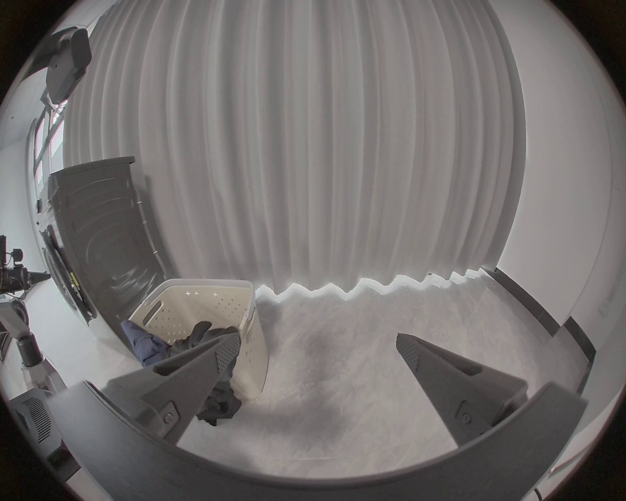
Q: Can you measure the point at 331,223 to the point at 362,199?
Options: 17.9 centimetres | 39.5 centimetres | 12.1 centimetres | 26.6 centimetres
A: 17.9 centimetres
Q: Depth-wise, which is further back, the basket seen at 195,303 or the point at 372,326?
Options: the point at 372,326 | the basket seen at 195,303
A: the point at 372,326
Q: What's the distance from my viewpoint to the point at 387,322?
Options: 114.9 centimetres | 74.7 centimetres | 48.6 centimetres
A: 74.7 centimetres
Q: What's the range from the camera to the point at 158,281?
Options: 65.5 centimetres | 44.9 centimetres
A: 65.5 centimetres
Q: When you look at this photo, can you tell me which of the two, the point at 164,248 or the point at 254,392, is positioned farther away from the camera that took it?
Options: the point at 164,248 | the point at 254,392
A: the point at 164,248
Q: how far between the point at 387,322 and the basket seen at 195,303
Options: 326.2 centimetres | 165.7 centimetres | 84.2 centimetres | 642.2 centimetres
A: 84.2 centimetres
